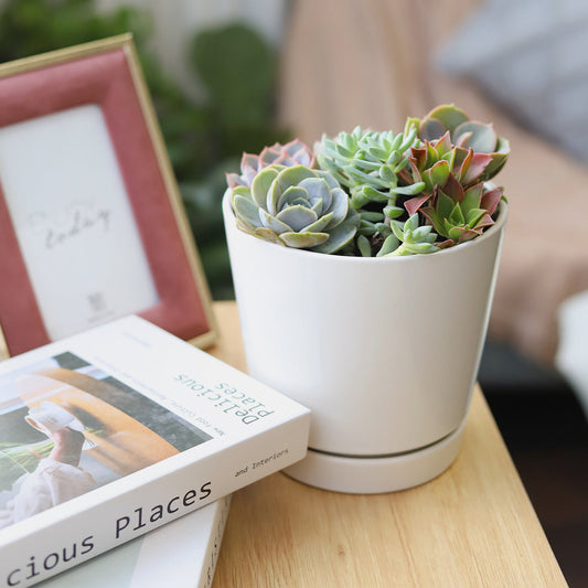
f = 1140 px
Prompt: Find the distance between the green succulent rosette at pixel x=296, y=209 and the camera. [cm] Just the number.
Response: 64.4

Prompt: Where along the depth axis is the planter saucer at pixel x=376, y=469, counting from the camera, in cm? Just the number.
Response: 70.9

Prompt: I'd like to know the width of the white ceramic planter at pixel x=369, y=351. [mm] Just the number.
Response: 197

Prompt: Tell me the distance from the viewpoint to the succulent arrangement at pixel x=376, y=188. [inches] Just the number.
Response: 26.6

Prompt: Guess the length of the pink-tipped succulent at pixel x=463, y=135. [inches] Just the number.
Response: 2.6

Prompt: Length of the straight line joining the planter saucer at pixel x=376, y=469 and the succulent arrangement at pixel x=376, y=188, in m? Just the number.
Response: 0.176

